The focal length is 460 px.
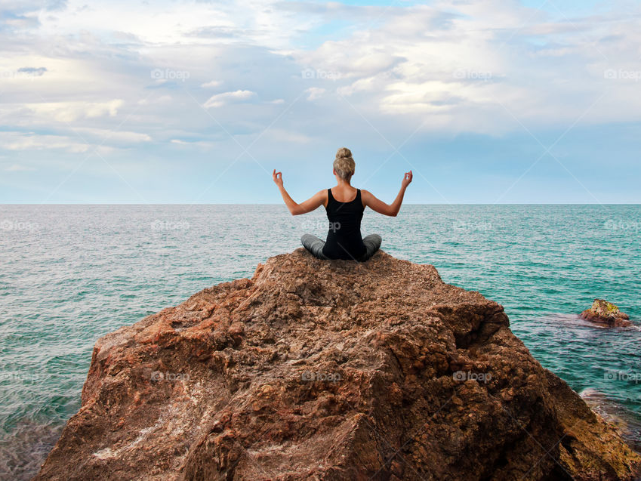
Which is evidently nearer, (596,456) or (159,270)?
(596,456)

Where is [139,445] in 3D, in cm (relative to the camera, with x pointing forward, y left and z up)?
(546, 219, -247)

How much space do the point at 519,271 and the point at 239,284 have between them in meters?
27.9

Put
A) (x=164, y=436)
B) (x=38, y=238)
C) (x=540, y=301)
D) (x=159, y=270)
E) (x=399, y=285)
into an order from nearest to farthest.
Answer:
(x=164, y=436) → (x=399, y=285) → (x=540, y=301) → (x=159, y=270) → (x=38, y=238)

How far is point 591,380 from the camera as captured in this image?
13.1 metres

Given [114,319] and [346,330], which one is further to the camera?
[114,319]

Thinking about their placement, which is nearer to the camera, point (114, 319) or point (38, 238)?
point (114, 319)

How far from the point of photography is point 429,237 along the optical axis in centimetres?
6091

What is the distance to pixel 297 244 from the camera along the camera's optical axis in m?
53.8

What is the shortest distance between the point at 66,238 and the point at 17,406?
53526 mm

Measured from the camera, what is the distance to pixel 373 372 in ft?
17.4

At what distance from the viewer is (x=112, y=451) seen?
5455 millimetres

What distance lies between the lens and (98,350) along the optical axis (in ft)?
24.6

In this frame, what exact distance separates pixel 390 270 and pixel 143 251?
39896 millimetres

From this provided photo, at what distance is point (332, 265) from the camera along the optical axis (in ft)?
28.5

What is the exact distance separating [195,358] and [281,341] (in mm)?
1246

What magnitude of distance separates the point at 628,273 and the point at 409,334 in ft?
106

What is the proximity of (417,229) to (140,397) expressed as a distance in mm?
72540

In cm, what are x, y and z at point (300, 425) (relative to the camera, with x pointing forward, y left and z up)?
(494, 22, -200)

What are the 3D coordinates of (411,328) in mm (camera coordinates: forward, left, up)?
(6169, -1220, -1175)

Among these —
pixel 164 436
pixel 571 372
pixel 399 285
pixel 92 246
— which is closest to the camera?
pixel 164 436

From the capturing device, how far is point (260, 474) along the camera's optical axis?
14.4ft

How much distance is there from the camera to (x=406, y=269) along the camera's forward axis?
901cm
